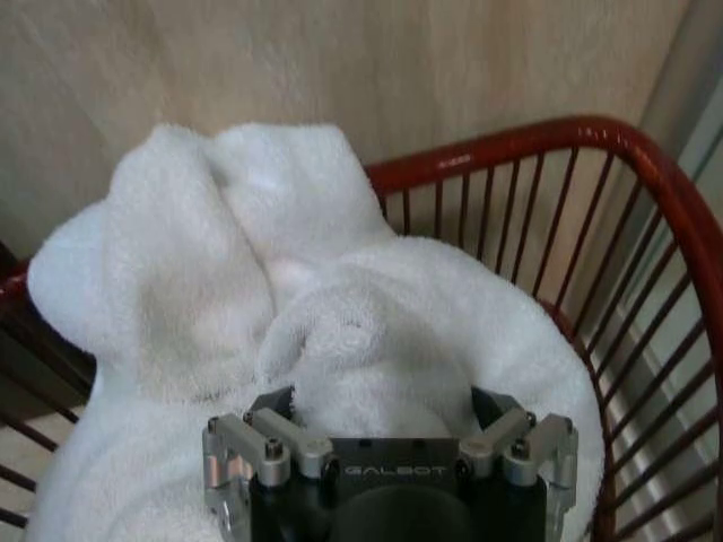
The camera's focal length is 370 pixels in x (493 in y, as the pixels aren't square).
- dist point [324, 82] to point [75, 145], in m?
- about 0.172 m
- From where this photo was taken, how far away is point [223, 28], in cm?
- about 22.0 cm
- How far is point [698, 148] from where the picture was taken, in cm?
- about 29.2 cm
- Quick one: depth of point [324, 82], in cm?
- about 25.3 cm
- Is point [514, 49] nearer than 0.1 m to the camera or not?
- no
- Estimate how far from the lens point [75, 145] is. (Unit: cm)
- about 24.4 cm
